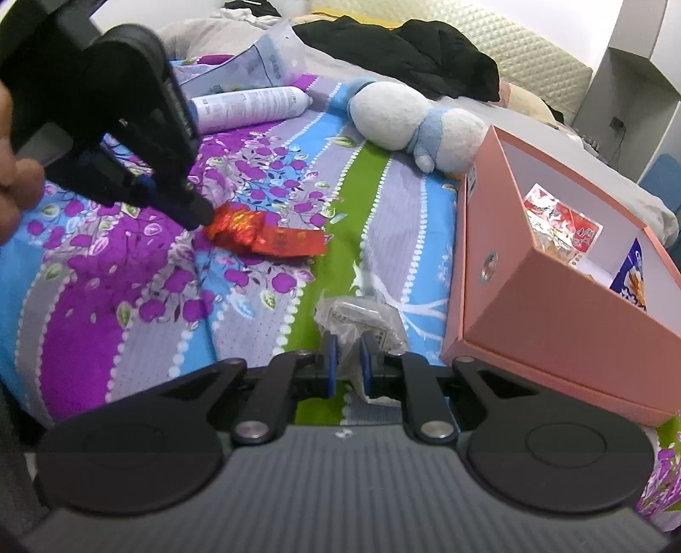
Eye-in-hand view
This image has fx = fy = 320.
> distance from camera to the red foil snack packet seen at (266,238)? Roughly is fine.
25cm.
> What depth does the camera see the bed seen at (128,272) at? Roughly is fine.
21cm.
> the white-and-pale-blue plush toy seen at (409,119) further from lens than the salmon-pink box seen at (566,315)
Yes.
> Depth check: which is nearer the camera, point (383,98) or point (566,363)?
Point (566,363).
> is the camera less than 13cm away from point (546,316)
No.
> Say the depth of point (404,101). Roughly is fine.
43cm.
